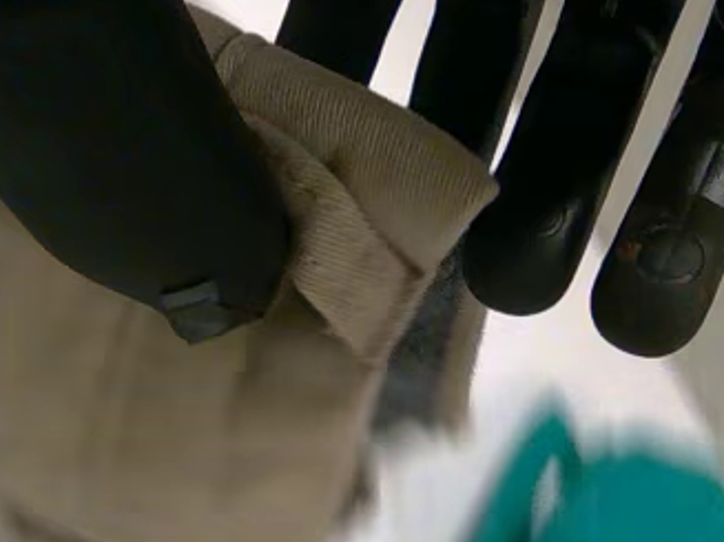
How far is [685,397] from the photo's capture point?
1.943 feet

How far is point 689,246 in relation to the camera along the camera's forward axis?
0.381 feet

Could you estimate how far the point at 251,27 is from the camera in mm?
389

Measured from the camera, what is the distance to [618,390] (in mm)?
500

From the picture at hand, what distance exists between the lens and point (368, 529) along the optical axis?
0.276m

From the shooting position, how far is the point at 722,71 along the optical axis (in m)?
0.118

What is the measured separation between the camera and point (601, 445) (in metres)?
0.440

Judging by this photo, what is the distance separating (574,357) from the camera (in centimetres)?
47.4

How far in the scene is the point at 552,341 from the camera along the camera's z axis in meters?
0.459
